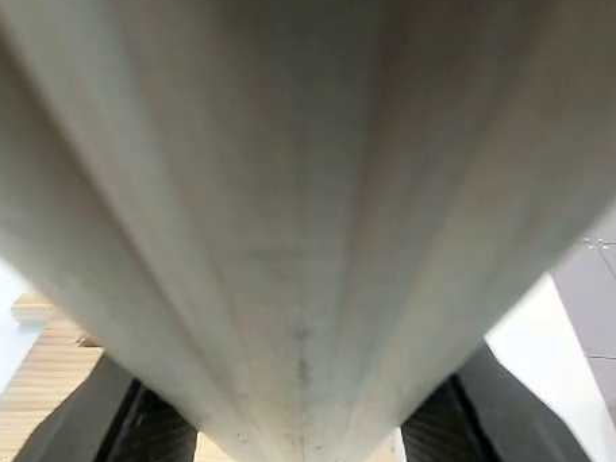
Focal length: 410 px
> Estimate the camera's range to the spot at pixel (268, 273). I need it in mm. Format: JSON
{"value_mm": 46}
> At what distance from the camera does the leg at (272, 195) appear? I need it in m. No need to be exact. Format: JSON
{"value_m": 0.04}
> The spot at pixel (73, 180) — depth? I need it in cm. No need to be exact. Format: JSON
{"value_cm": 4}
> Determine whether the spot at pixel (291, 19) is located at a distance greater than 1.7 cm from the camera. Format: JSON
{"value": true}
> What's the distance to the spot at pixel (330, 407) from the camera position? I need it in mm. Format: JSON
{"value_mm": 65}
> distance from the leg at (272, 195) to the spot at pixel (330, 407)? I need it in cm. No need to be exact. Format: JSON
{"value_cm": 4}
